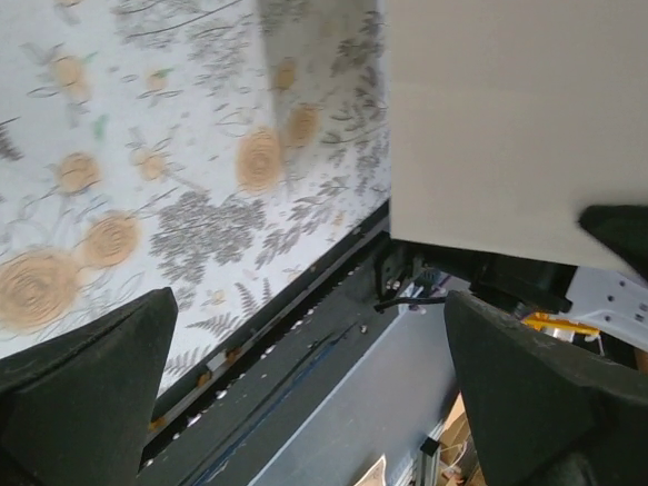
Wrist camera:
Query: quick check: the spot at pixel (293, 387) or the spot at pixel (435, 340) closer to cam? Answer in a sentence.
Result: Looking at the spot at pixel (293, 387) and the spot at pixel (435, 340), what sits nearer the lens is the spot at pixel (293, 387).
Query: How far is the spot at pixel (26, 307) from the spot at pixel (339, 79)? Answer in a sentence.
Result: The spot at pixel (26, 307) and the spot at pixel (339, 79) are 0.24 m apart.
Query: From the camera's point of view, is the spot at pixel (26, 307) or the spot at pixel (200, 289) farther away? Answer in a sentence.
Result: Of the spot at pixel (200, 289) and the spot at pixel (26, 307), the one sitting further away is the spot at pixel (200, 289).
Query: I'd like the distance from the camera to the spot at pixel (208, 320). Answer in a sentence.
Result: Measured from the camera, the spot at pixel (208, 320) is 0.31 m away.
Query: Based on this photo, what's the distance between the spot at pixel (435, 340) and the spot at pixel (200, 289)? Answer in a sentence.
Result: As the crow flies, the spot at pixel (435, 340) to the spot at pixel (200, 289) is 0.48 m.
